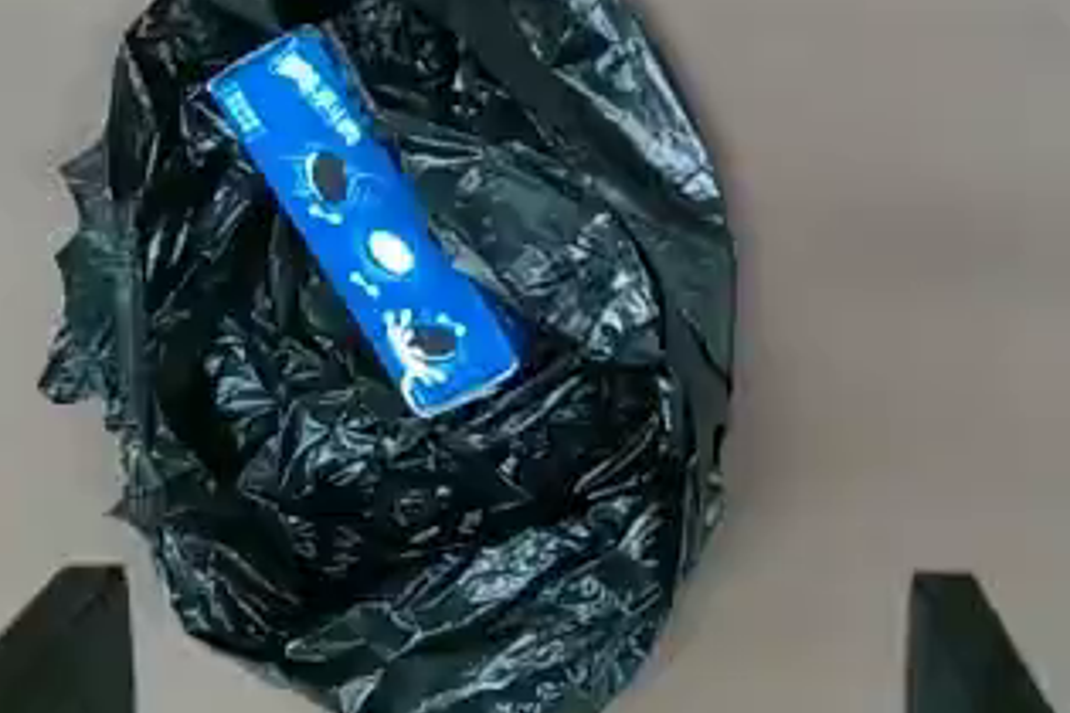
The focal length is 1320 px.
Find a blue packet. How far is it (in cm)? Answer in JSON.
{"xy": [365, 218], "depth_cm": 56.4}
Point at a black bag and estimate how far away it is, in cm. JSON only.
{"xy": [351, 521], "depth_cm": 65.4}
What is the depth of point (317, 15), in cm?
55.1
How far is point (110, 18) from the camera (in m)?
0.614
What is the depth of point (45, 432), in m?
0.668
